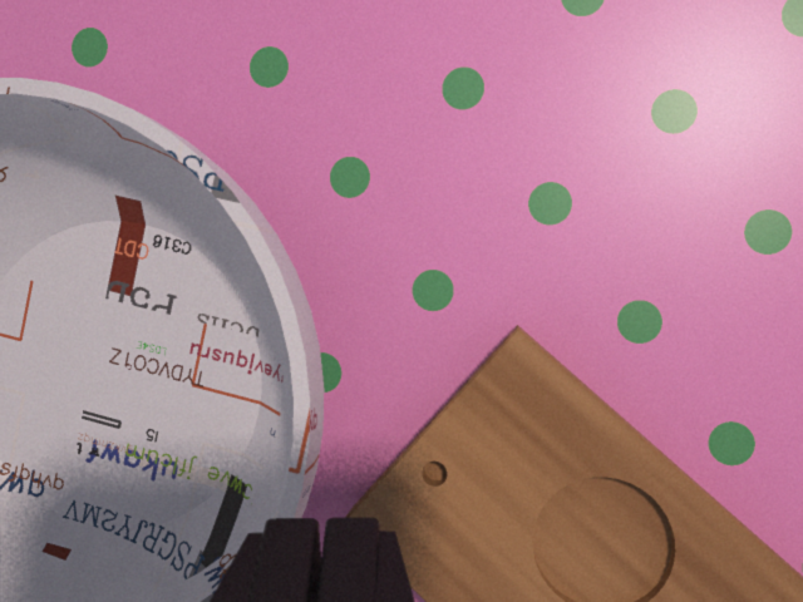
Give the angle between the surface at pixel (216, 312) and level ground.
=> ~0 deg.
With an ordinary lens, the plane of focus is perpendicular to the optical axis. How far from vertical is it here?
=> ~81 deg.
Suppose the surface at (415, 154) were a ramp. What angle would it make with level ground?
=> ~0 deg.
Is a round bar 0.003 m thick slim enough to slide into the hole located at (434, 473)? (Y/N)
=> Y.
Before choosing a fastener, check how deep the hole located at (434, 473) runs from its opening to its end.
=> ~0.005 m.
